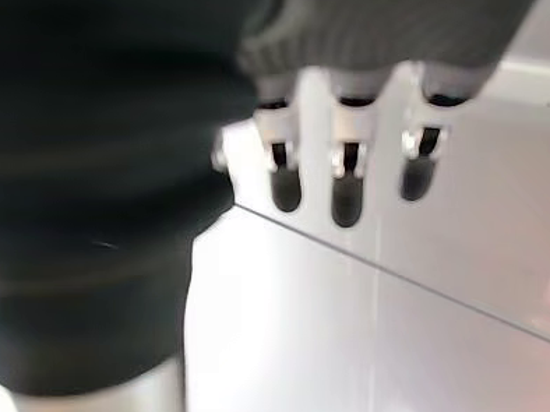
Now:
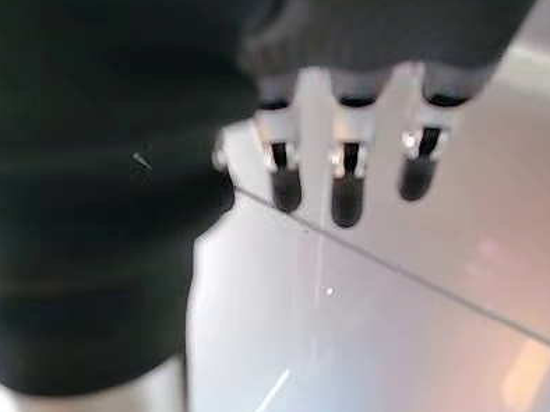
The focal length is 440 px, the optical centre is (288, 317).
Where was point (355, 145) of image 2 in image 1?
on the gripper
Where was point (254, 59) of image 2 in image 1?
on the gripper
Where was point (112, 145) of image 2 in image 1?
on the gripper
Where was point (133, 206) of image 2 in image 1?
on the gripper
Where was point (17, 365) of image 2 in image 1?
on the gripper
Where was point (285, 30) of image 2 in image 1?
on the gripper
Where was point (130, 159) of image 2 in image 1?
on the gripper
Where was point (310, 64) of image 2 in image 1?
on the gripper
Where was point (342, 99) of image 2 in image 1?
on the gripper
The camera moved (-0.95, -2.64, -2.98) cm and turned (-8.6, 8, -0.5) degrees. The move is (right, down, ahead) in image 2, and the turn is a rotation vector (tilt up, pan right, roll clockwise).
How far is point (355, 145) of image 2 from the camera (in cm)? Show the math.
Same point in image 1: it moves with the camera, so can't triangulate
Depth by eye ≈ 15.2 cm
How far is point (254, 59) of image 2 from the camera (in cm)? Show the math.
Same point in image 1: it moves with the camera, so can't triangulate
Depth by eye ≈ 6.7 cm
